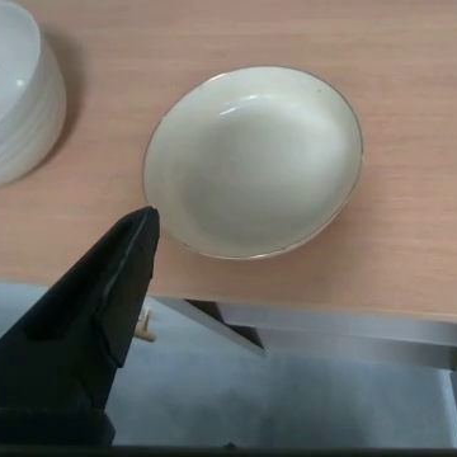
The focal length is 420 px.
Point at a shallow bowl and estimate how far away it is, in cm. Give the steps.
Pixel: (254, 163)
Opposite edges: (144, 163), (361, 163)
Span in pixels = 361 - 144 = 217 px
Actual span ≈ 14.0 cm
Depth = focal length · actual span / span in pixels = 420 · 14.0 / 217 = 27.1 cm
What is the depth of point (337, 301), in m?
0.235
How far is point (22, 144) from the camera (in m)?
0.268
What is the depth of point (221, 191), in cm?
27.5
